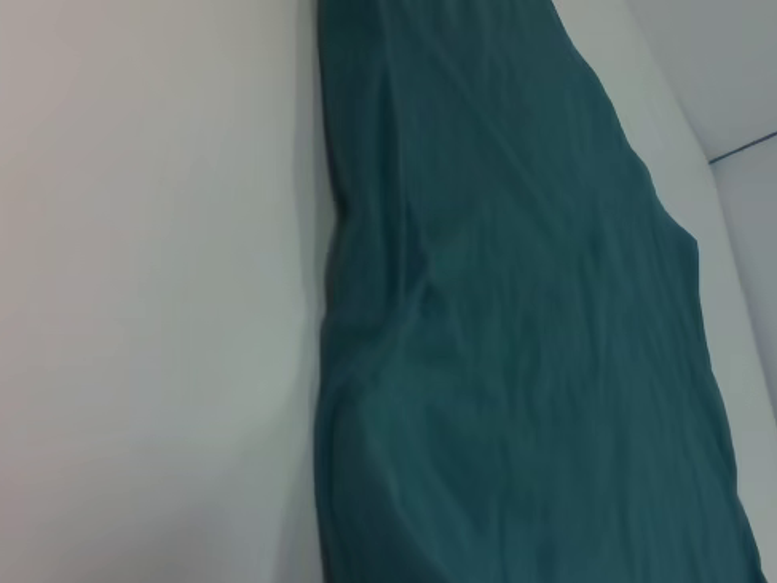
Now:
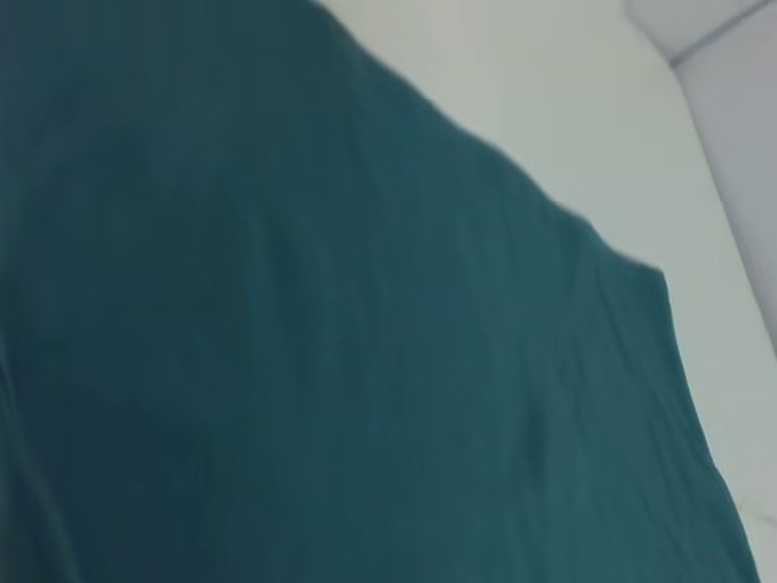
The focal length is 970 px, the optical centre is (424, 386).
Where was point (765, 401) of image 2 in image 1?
[767, 458]
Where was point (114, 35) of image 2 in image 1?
out of view
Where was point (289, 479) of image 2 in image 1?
[488, 328]
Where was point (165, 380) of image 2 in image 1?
[422, 218]
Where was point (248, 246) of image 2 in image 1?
[464, 154]
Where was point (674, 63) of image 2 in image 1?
[712, 162]
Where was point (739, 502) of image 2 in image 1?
[750, 522]
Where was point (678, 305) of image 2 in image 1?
[712, 351]
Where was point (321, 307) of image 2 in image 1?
[503, 220]
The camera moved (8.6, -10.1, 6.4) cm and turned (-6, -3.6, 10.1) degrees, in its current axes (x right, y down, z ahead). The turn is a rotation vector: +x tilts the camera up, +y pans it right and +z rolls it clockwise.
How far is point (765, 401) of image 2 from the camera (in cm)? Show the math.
Same point in image 1: (767, 458)
Lens distortion: small
Without the rotation = (767, 458) rotated by (6, 3.6, -10.1) degrees = (836, 289)
Disparity in y = 289 - 401 = -112 px
Pixels from centre = 289 - 386 = -97 px
Depth = (focal length * move down - pixels from centre * move ahead) / disparity = (970 * (-10.1) - (-97) * 6.4) / (-112) = (-9797 - (-620.8)) / (-112) = -9176.2 / (-112) = 81.9 cm
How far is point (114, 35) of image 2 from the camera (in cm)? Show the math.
Same point in image 1: out of view, so can't triangulate
Estimated depth: about 34.7 cm
